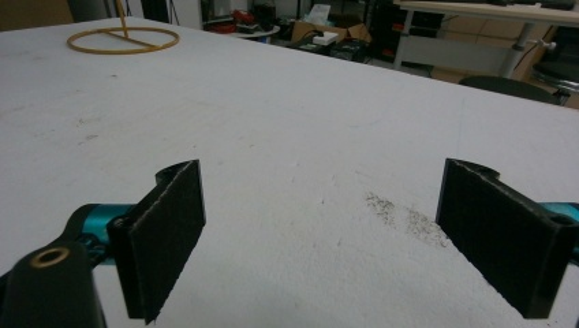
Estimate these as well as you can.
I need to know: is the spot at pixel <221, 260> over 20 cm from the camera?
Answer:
no
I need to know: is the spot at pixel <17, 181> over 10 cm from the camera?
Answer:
yes
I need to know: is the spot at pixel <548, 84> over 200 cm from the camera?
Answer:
no
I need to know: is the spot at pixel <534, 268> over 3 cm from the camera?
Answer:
yes
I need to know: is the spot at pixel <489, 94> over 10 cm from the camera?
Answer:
yes
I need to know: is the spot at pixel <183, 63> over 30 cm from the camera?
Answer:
yes
